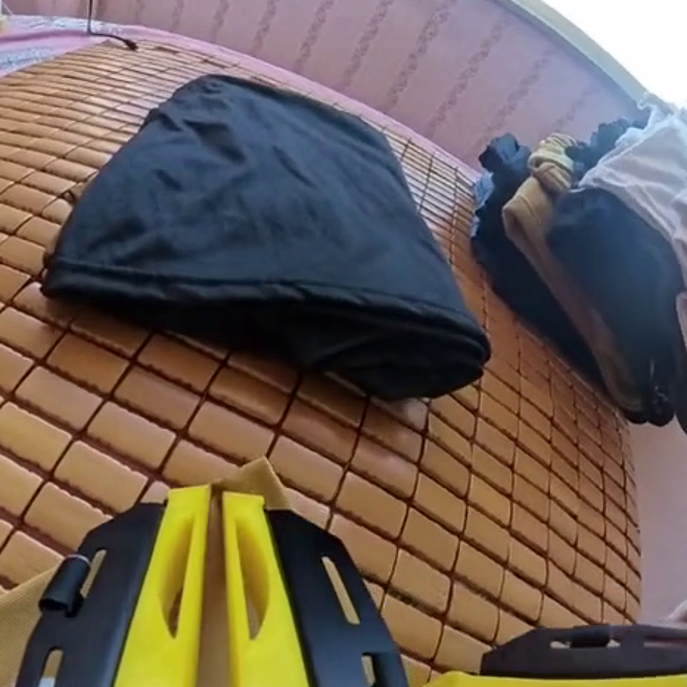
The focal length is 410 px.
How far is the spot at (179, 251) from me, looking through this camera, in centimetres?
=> Roughly 19 centimetres
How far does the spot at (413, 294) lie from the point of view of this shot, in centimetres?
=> Roughly 23 centimetres
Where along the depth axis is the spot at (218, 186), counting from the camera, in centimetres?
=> Roughly 24 centimetres
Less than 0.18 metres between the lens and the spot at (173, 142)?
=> No
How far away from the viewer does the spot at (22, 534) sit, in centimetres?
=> Roughly 11 centimetres
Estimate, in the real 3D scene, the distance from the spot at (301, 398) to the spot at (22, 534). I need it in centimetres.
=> Roughly 14 centimetres
